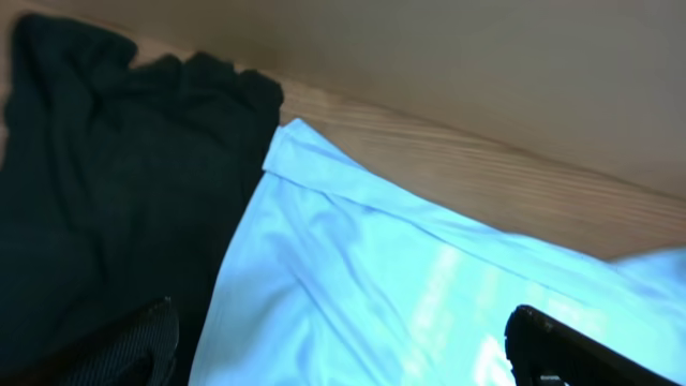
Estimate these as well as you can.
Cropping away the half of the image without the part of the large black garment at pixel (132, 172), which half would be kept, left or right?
left
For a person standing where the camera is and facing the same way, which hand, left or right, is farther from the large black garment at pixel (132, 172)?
right
